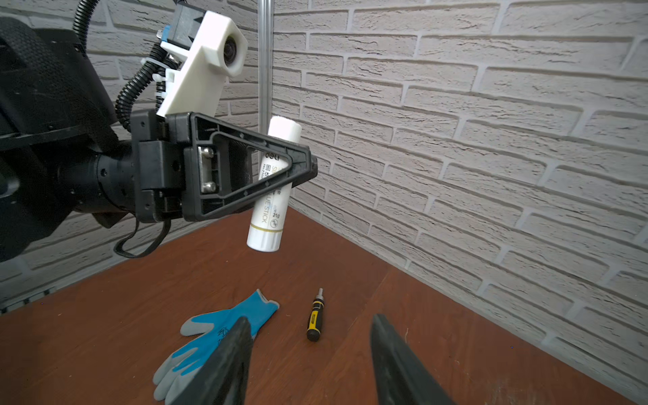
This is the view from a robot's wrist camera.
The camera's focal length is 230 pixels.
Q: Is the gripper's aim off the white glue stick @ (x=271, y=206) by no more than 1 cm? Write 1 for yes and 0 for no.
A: 0
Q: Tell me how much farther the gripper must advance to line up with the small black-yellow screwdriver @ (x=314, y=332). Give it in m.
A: 0.221 m
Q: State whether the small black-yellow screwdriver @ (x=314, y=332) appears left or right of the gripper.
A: right
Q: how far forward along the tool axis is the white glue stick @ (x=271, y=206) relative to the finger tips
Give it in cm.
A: 8.0 cm
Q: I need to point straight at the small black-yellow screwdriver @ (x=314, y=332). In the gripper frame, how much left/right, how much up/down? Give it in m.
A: 0.010 m to the right, 0.328 m down
